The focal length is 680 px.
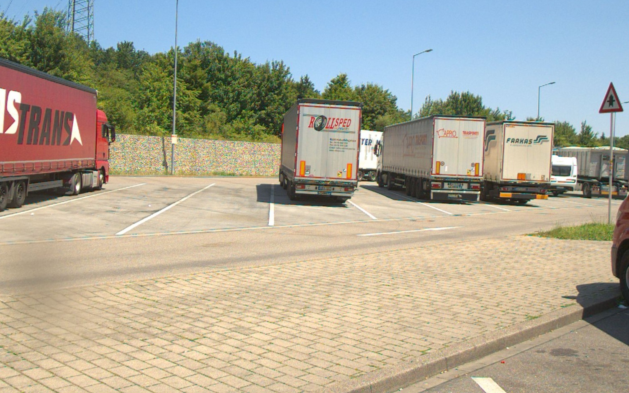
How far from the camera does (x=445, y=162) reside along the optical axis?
32.4m

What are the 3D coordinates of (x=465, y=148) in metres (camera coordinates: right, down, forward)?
(7.14, -2.17, 32.38)

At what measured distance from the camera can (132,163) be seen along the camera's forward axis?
45.7 meters

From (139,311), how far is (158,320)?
0.35 meters

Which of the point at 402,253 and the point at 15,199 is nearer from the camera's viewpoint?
the point at 402,253

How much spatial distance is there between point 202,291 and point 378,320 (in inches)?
84.0

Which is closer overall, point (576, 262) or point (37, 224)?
point (576, 262)

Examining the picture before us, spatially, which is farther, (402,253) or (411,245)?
(411,245)

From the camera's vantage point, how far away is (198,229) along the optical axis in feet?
56.2

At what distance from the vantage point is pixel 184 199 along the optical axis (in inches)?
1042

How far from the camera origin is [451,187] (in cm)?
3265

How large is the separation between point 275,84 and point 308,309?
54451 mm

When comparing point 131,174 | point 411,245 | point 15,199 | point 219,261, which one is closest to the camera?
point 219,261

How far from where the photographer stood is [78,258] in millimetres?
11016

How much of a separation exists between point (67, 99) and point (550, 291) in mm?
19522

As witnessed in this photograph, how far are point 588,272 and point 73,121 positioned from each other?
19.5 metres

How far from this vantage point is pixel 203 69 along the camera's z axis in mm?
56910

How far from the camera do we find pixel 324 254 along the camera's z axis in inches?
478

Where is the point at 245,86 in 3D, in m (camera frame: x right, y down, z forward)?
(-6.07, -9.14, 58.66)

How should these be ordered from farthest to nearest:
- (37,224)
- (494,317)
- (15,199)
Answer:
(15,199) > (37,224) > (494,317)

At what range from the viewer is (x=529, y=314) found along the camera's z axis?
720 centimetres

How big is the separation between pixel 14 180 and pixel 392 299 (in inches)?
600

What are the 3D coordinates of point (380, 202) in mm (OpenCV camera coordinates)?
(2929, 259, 30268)
